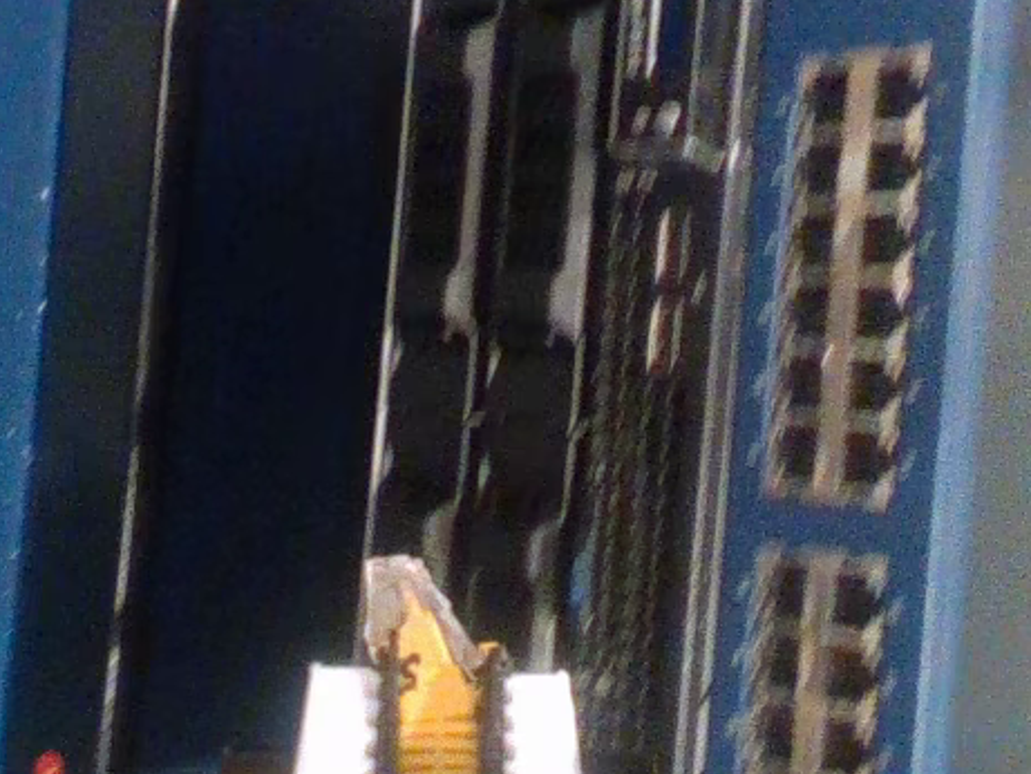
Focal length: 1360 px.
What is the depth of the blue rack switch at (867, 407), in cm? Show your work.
True size ≈ 4.6 cm
Edges: (735, 395), (975, 417)
Size in pixels = √((975 - 735)² + (417 - 395)²) = 241 px
Distance = focal length · true size / size in pixels = 1360 · 4.6 / 241 = 26.0 cm
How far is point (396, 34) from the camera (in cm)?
32.3
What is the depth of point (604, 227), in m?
0.292
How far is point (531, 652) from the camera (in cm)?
29.6
